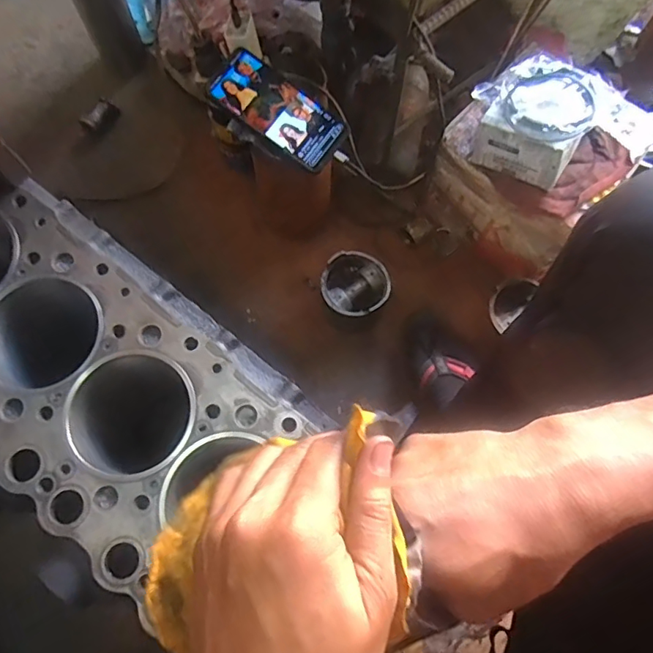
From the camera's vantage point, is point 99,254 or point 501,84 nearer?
point 99,254

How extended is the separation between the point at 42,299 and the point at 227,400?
187 millimetres

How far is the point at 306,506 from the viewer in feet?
0.647

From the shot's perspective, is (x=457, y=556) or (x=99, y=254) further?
(x=99, y=254)

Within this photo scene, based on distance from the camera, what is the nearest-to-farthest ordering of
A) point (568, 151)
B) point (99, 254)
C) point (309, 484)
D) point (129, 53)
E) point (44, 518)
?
point (309, 484) → point (44, 518) → point (99, 254) → point (568, 151) → point (129, 53)

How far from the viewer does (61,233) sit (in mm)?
447

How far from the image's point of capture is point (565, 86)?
0.581 meters

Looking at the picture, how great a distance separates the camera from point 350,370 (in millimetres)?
732

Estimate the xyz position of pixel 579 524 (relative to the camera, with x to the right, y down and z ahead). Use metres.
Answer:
(0.109, 0.086, 0.217)

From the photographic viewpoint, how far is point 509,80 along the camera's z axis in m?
0.601

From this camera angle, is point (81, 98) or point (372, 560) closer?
point (372, 560)

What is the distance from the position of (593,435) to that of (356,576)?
0.129 metres

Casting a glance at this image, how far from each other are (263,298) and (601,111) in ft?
1.726

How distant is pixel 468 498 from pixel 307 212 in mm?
528

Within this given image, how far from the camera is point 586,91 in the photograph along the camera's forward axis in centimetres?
57.7

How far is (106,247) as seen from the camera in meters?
0.448

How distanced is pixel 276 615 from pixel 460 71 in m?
0.925

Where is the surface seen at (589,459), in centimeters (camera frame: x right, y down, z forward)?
(11.9, 6.0, 22.7)

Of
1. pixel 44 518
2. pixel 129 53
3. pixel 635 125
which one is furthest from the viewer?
pixel 129 53

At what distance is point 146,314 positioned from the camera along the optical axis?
1.392 feet

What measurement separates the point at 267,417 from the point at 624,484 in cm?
25.4

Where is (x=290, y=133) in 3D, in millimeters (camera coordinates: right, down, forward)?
(-43, -230, 599)

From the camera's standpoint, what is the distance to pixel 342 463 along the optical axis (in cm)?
21.7
